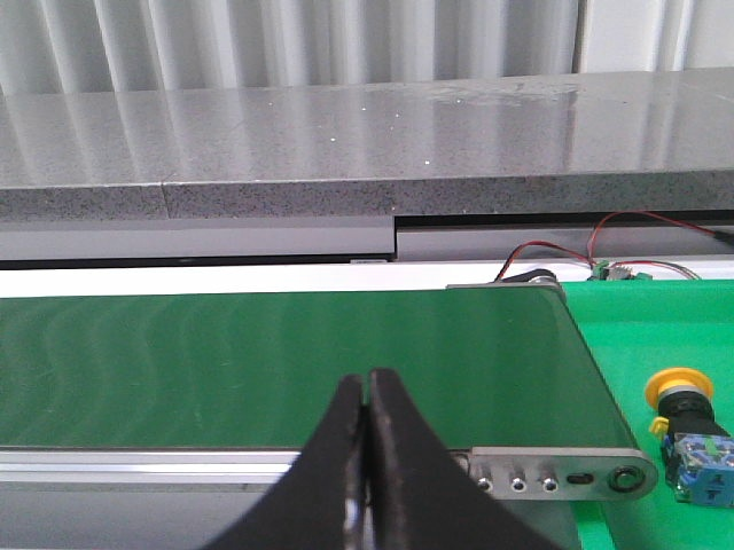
Question: Range to the spot at (627, 190) in cm?
Answer: Around 52.3 centimeters.

Question: Range to the bright green mat at (654, 345) in cm?
Answer: Around 43.0 centimeters.

Question: Range to the spot at (406, 481) in cm?
Answer: Around 7.4 centimeters.

Question: Range to the spot at (621, 256) in cm?
Answer: Around 57.3 centimeters.

Question: Range to the spot at (34, 312) in cm?
Answer: Around 38.7 centimeters.

Question: Range to the spot at (114, 423) in cm?
Answer: Around 28.4 centimeters.

Question: what depth is the spot at (188, 332) at
Measure in cm.
Answer: Around 35.4 centimeters.

